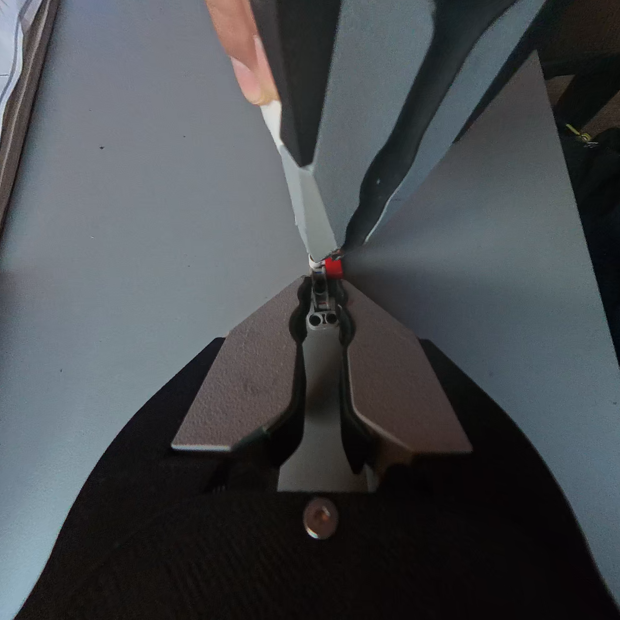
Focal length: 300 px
> In this picture, how far from the camera is the point at (541, 271) in millimetres?
Around 155 millimetres
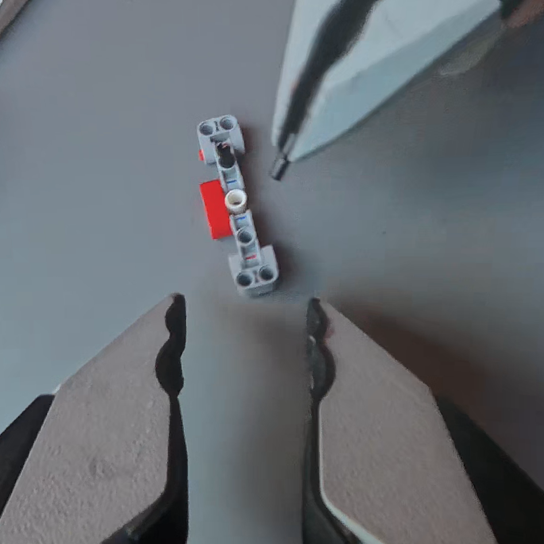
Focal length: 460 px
> In this picture, how far from the camera is the point at (187, 70) in millimetres?
Around 210 millimetres
